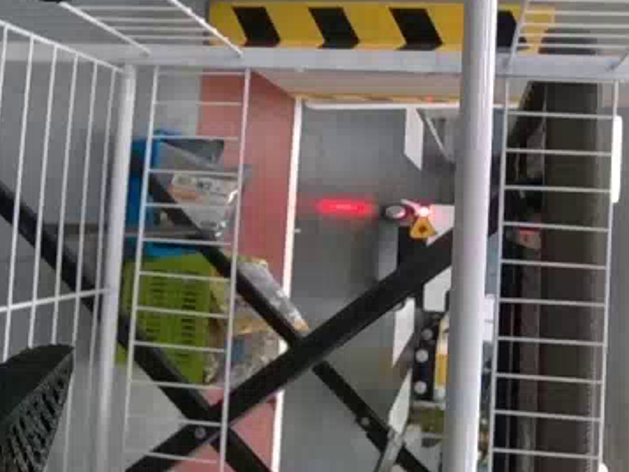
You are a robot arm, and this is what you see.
measured depth of the spot at 379,43 (inches) = 59.6
pixel of the rack = 474,213
